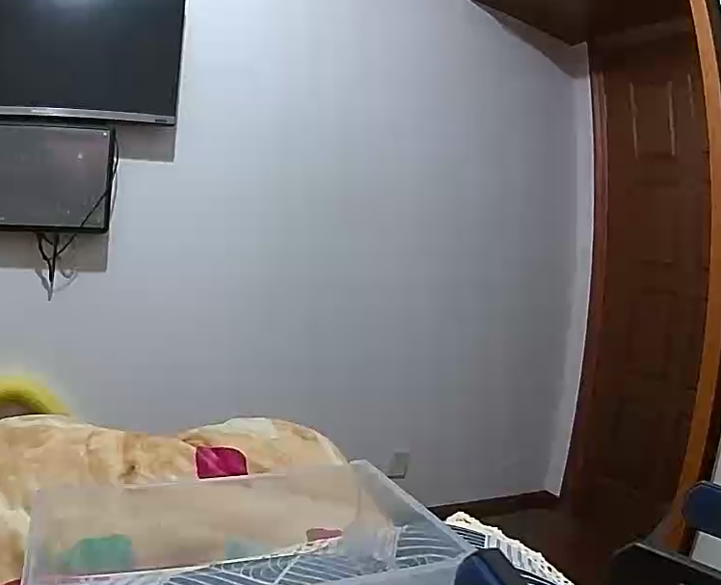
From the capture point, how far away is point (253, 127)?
68.81 inches

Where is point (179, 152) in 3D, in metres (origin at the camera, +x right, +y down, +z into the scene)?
(-0.504, -0.417, 1.635)

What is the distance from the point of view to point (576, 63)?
98.71 inches

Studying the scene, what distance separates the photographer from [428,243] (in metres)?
2.091

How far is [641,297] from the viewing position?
2211mm

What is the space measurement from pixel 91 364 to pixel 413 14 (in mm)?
1661

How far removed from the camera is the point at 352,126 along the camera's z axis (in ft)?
6.300

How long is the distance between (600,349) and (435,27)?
142.6 cm

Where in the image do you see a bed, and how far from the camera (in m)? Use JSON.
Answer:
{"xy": [133, 458], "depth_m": 0.813}

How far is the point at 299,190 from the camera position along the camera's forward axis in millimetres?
1829

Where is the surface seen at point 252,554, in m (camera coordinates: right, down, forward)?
(-0.080, 0.207, 0.431)

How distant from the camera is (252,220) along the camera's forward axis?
1.754 m

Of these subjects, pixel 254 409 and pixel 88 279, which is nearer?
pixel 88 279

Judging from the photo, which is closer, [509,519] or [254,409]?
[254,409]

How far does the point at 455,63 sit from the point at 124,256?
1.422 m

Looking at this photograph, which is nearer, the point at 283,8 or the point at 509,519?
the point at 283,8

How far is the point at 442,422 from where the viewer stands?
2.177 m

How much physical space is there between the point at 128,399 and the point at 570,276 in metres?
1.881
